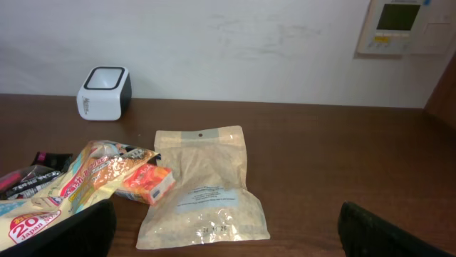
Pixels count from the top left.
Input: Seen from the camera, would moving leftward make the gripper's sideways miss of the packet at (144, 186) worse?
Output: no
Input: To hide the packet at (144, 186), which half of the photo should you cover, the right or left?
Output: left
